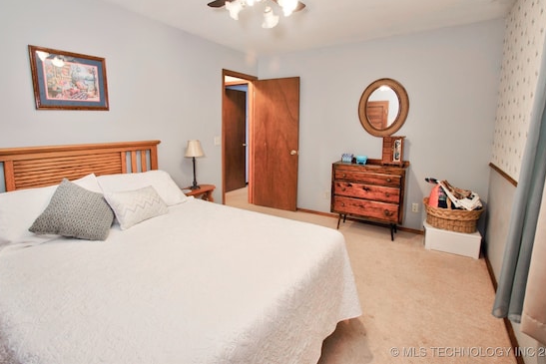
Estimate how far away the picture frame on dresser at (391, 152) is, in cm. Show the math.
Edges: (393, 135), (393, 165)
Real size: about 34.5 cm
Size in pixels = 165 - 135 = 30 px
Focal length: about 280 px
Distance = focal length * real size / size in pixels = 280 * 34.5 / 30 = 322.0 cm
